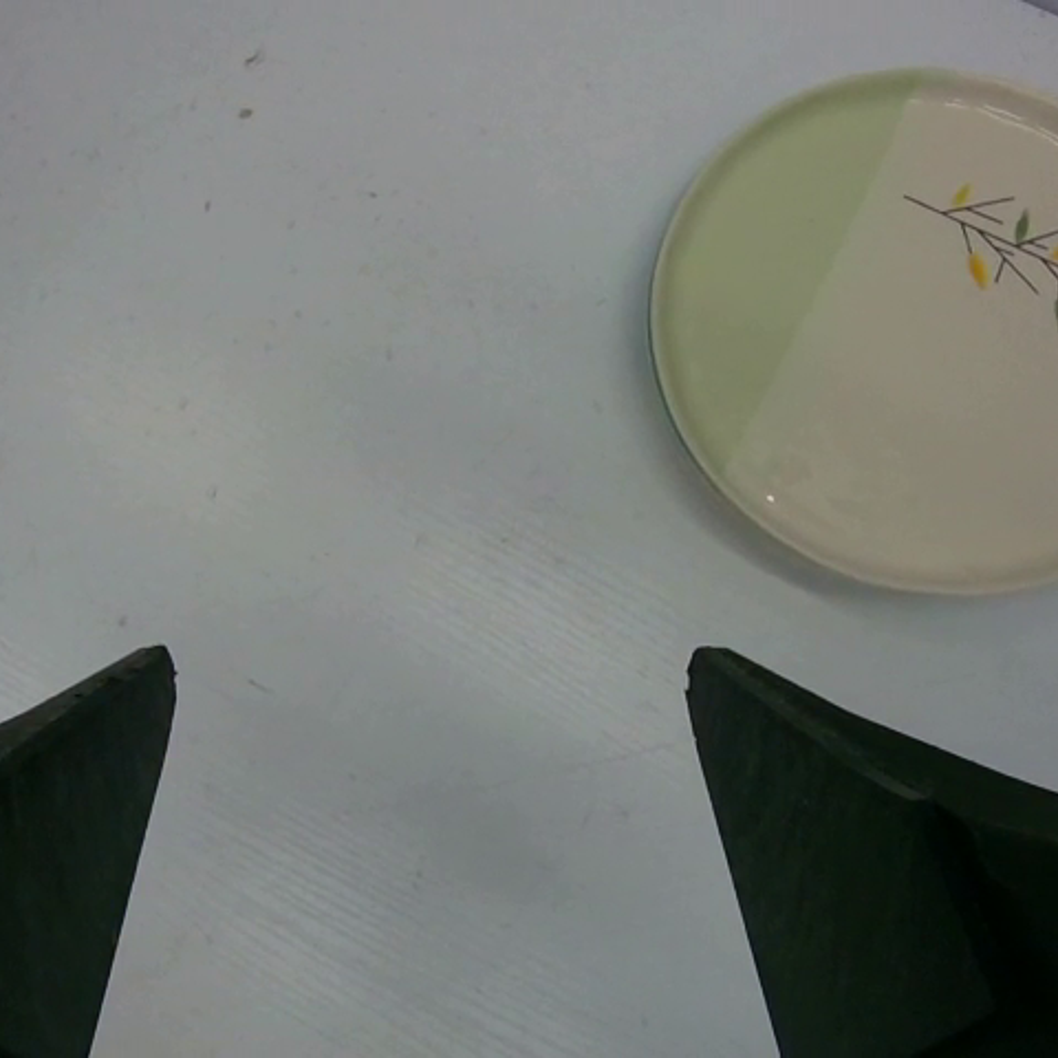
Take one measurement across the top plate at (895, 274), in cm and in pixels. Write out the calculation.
Physical span: about 21.9 cm
Opposite edges: (891, 73), (891, 585)
Apparent span = 585 - 73 = 512 px
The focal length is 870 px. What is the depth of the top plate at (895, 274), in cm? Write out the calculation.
Depth = focal length * physical span / apparent span = 870 * 21.9 / 512 = 37.2 cm
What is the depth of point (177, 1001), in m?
0.33
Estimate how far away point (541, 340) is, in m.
0.37
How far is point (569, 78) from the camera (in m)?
0.39
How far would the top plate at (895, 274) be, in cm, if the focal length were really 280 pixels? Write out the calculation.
Depth = focal length * physical span / apparent span = 280 * 21.9 / 512 = 12.0 cm
